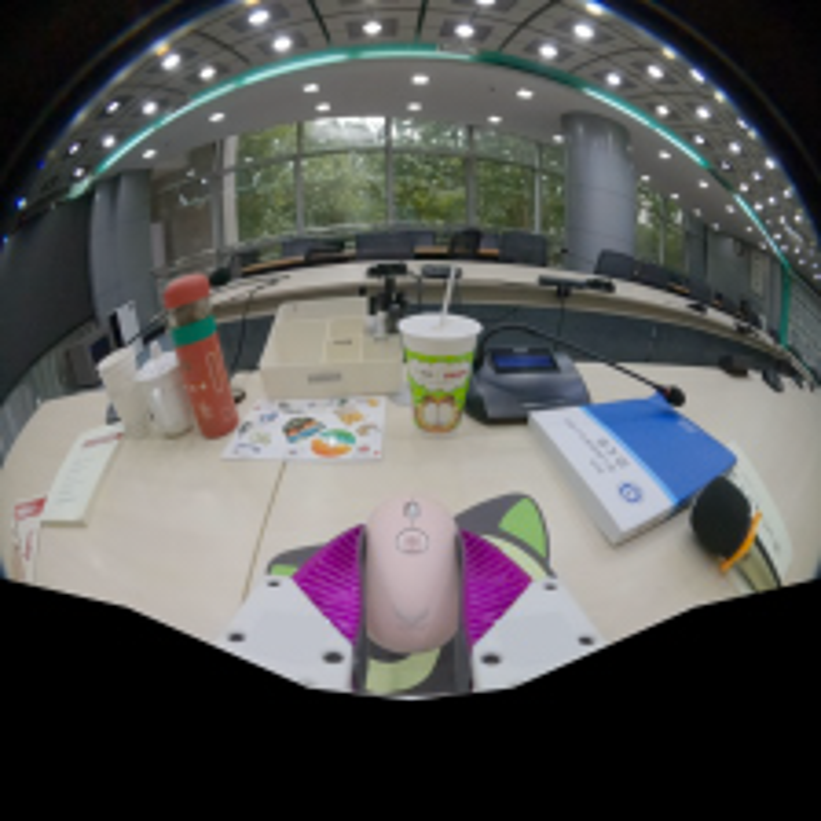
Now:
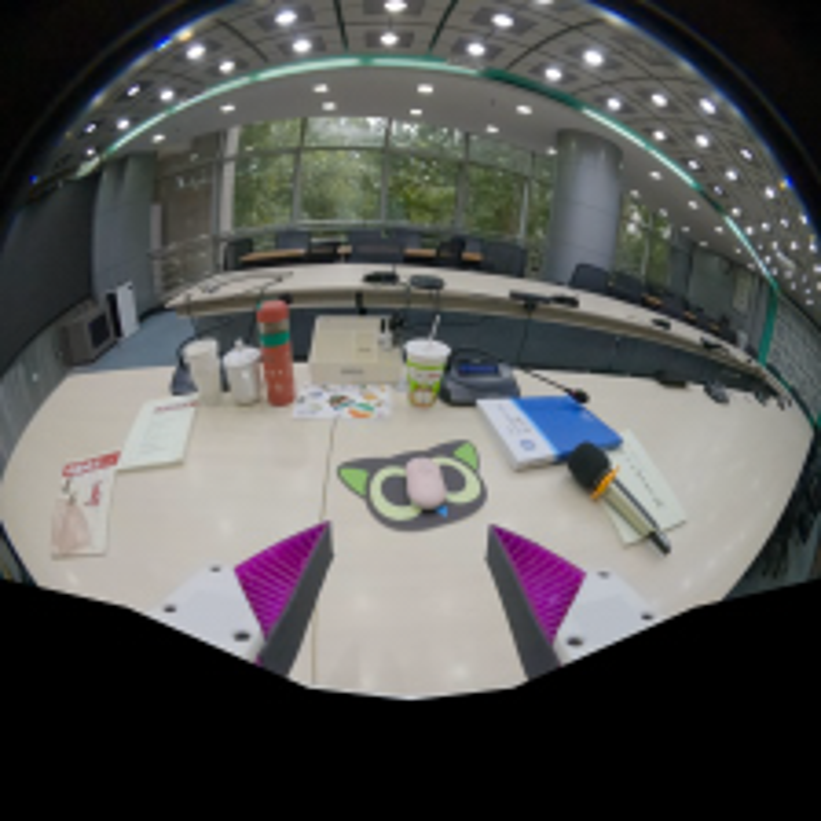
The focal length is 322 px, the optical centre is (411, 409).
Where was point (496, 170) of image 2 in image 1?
[503, 165]
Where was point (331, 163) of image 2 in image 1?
[336, 172]
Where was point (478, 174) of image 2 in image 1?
[485, 174]
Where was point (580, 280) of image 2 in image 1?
[606, 268]
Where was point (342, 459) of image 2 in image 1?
[281, 548]
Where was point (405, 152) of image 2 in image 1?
[407, 151]
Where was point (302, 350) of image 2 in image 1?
hidden
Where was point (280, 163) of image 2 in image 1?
[284, 175]
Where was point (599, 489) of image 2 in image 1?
[737, 554]
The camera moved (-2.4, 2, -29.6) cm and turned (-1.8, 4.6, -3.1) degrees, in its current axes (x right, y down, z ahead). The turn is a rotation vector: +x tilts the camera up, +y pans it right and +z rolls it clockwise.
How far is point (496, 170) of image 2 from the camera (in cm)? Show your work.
Match in image 1: (503, 165)
Lens distortion: too large to triangulate
Estimated depth ≈ 431.1 cm
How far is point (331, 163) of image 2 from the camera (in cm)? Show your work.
Match in image 1: (336, 172)
Lens distortion: too large to triangulate
Estimated depth ≈ 386.8 cm
